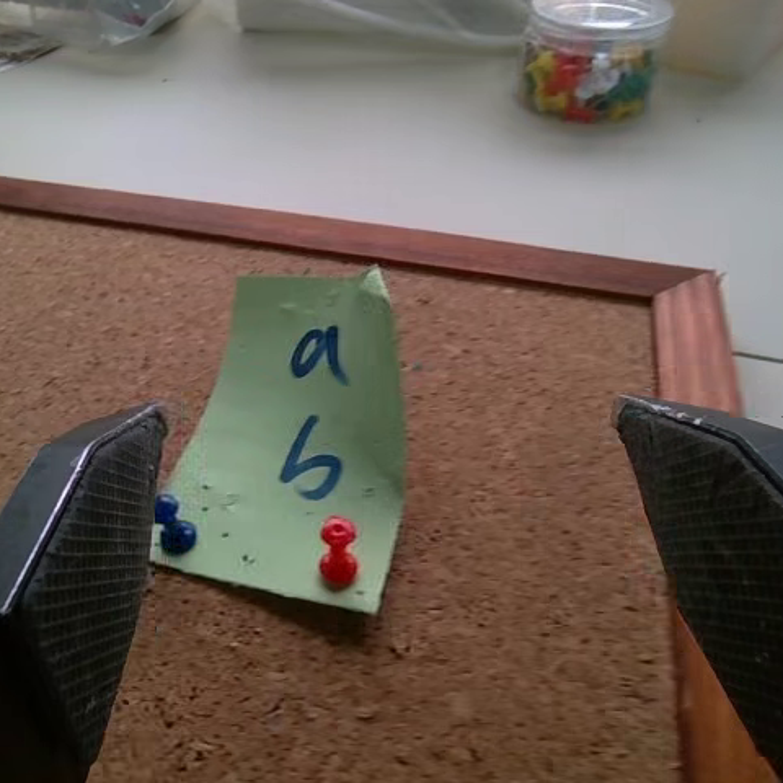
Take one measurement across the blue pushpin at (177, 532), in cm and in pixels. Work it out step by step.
Real span ~ 1.2 cm
Opposite edges: (169, 494), (182, 553)
Span in the image = sqrt((182 - 169)**2 + (553 - 494)**2) = 60 px
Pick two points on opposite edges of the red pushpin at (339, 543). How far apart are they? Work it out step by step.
Real span ~ 1.4 cm
Opposite edges: (339, 516), (339, 588)
Span in the image = 588 - 516 = 72 px
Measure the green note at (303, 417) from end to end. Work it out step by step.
Real span ~ 7.0 cm
Opposite edges: (262, 590), (336, 279)
Span in the image = sqrt((336 - 262)**2 + (590 - 279)**2) = 320 px
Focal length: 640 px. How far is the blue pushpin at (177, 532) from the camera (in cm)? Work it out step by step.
Depth = focal length * real span / span in the image = 640 * 1.2 / 60 = 12.8 cm
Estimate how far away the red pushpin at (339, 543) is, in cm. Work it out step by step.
Depth = focal length * real span / span in the image = 640 * 1.4 / 72 = 12.4 cm
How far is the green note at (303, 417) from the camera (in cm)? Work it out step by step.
Depth = focal length * real span / span in the image = 640 * 7.0 / 320 = 14.0 cm
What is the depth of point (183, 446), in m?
0.150
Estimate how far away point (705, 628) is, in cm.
7.5
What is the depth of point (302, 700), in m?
0.109
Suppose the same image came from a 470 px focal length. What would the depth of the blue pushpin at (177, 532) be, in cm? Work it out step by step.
Depth = focal length * real span / span in the image = 470 * 1.2 / 60 = 9.4 cm
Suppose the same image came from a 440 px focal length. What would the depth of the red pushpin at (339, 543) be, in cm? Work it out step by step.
Depth = focal length * real span / span in the image = 440 * 1.4 / 72 = 8.6 cm
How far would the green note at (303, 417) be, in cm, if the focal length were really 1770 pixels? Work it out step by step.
Depth = focal length * real span / span in the image = 1770 * 7.0 / 320 = 38.7 cm
